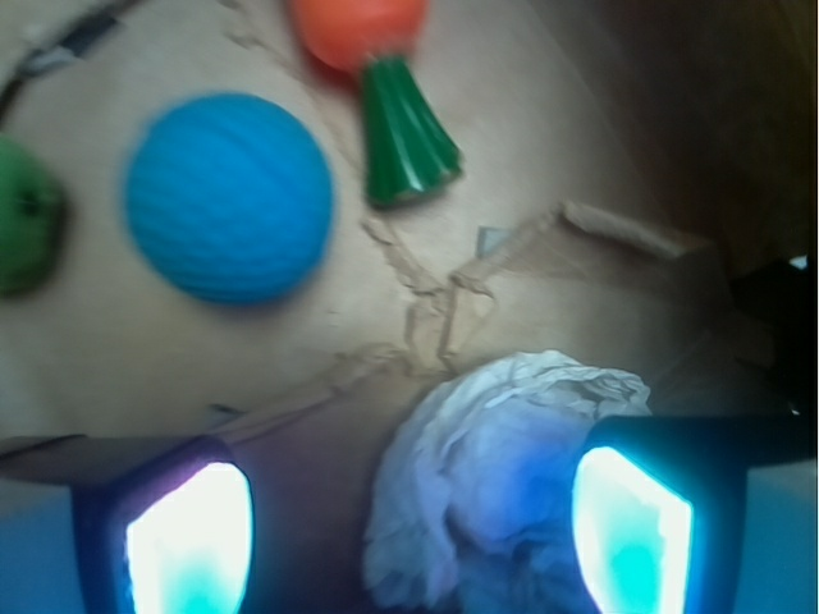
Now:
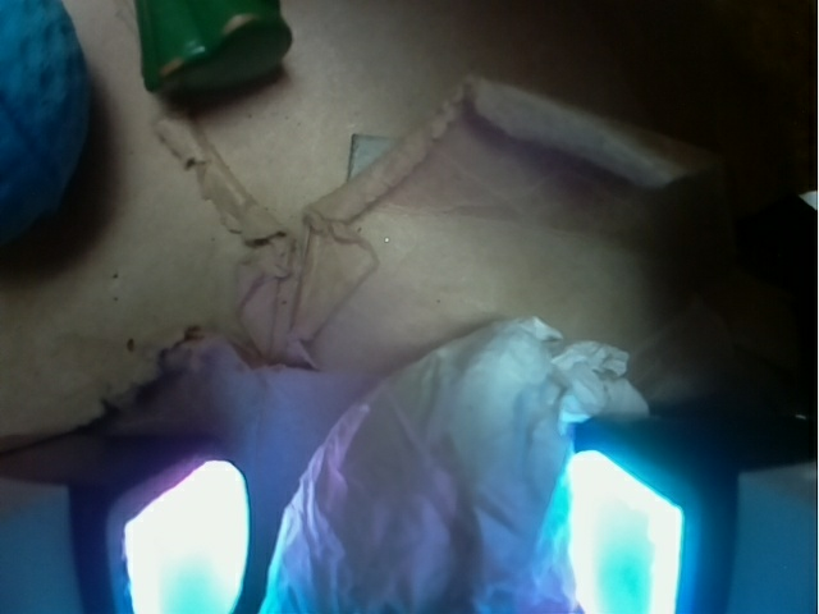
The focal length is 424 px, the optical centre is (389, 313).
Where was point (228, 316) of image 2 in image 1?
[402, 338]
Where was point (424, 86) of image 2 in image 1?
[525, 196]
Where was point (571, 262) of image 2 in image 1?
[621, 308]
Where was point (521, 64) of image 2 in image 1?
[585, 181]
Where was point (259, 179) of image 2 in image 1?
[423, 253]
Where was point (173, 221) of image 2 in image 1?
[371, 278]
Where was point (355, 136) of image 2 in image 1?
[481, 227]
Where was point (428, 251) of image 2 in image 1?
[528, 299]
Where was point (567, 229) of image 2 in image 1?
[618, 286]
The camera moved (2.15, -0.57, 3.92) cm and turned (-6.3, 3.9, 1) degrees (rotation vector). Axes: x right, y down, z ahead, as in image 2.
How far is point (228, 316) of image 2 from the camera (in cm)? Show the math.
In image 1: (402, 338)
Lens distortion: small
Corrected for the turn = (402, 338) rotated by (6.3, -3.9, -1) degrees = (373, 291)
Disparity in x = 373 - 228 = 145 px
Pixels from centre = 373 - 389 = -16 px
Depth = (focal length × move right - pixels from centre × move ahead) / disparity = (424 × 2.15 - (-16) × 3.92) / 145 = (911.6 - (-62.72)) / 145 = 974.32 / 145 = 6.7 cm
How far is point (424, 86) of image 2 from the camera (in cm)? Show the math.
In image 1: (525, 196)
Lens distortion: small
Corrected for the turn = (525, 196) rotated by (6.3, -3.9, -1) degrees = (496, 145)
Disparity in x = 496 - 424 = 72 px
Pixels from centre = 496 - 389 = 107 px
Depth = (focal length × move right - pixels from centre × move ahead) / disparity = (424 × 2.15 - 107 × 3.92) / 72 = (911.6 - 419.44) / 72 = 492.16 / 72 = 6.8 cm
